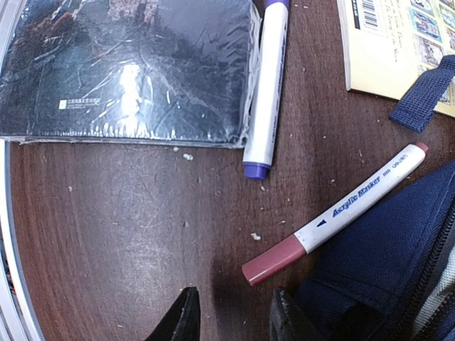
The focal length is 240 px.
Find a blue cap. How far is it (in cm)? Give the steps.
Position in the image: (254, 170)
Endpoints: (244, 170), (267, 172)
Size in the image = √((267 − 244)² + (172 − 170)²) = 23 px
Real size ≈ 1.0 cm
Distance = focal length × real size ÷ size in the image = 240 × 1.0 ÷ 23 = 10.4 cm
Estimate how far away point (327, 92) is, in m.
0.116
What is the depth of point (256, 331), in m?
0.113
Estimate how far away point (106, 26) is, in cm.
9.3
